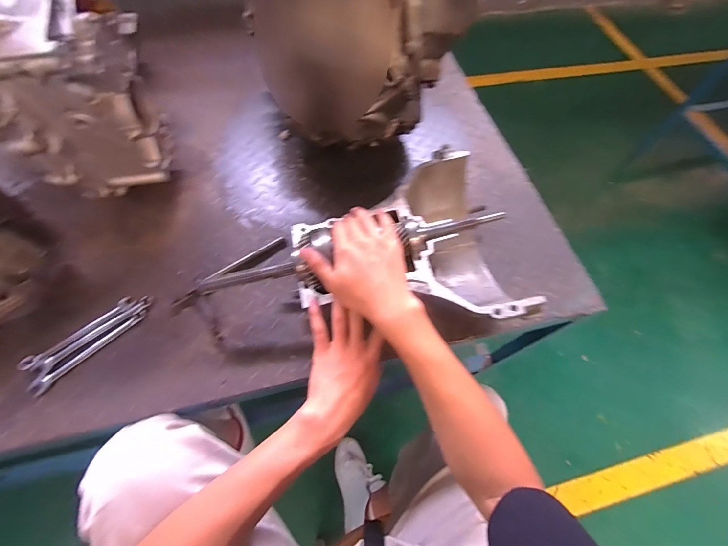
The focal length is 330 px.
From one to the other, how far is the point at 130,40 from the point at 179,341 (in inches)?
27.88

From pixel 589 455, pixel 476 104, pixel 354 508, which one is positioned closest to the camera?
pixel 476 104

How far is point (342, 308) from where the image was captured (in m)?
0.417

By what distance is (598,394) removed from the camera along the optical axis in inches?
44.63

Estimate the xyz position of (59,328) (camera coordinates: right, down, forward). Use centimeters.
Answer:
(-46.4, 8.5, 50.7)

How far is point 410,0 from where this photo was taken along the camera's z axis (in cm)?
45.9

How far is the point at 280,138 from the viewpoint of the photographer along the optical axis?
0.718m

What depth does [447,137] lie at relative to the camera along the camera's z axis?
72.8cm

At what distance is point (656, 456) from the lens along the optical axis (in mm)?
1029

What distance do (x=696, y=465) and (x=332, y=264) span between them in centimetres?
135.2

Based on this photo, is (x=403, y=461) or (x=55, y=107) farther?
(x=403, y=461)

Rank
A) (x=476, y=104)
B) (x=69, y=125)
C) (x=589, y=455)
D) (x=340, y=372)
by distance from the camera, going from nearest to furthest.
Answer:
(x=340, y=372) < (x=69, y=125) < (x=476, y=104) < (x=589, y=455)

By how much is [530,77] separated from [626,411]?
1852mm

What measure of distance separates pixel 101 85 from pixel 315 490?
1.023m

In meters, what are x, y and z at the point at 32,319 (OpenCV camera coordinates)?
(-0.501, 0.071, 0.502)

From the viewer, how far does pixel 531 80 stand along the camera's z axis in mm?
1991

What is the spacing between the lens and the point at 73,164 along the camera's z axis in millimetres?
482

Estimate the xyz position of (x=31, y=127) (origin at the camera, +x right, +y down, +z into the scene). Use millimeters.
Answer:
(-417, -183, 417)

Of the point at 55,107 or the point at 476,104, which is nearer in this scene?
the point at 55,107

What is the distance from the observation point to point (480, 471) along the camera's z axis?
13.76 inches

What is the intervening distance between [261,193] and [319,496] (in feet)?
2.751

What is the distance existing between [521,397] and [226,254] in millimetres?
1083

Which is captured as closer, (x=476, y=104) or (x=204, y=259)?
(x=204, y=259)
